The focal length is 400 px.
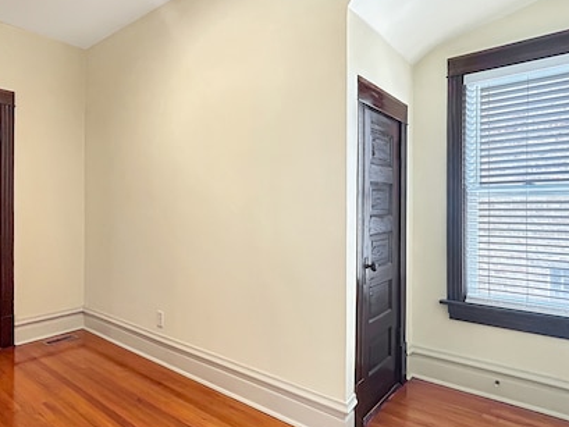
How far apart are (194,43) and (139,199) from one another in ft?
4.24

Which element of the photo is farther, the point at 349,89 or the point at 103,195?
the point at 103,195

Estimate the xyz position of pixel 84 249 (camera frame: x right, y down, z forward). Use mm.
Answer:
(-2007, 362, 3786)

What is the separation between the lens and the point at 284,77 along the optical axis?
233cm

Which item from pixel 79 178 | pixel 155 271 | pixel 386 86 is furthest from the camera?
pixel 79 178

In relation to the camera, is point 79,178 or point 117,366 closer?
point 117,366

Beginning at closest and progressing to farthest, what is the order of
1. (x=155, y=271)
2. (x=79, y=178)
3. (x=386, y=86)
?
(x=386, y=86)
(x=155, y=271)
(x=79, y=178)

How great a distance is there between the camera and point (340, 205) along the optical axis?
212cm

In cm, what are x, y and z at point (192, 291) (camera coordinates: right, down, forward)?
(-67, 57, 281)

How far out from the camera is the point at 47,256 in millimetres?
3522

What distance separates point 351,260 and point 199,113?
4.89 feet

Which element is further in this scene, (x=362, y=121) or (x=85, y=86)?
(x=85, y=86)

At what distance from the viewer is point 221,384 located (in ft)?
8.53

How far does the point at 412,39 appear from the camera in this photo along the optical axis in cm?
276

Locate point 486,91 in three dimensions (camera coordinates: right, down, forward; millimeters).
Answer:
(1335, -818, 2837)

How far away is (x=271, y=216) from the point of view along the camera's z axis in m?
2.38

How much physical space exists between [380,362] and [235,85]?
1989 millimetres

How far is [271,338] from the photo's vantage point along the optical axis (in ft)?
7.81

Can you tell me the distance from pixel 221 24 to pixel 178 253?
162 cm

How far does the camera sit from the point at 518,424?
2389mm

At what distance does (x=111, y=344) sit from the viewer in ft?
11.1

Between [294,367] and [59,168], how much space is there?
2.90 m

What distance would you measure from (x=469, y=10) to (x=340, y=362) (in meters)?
2.28
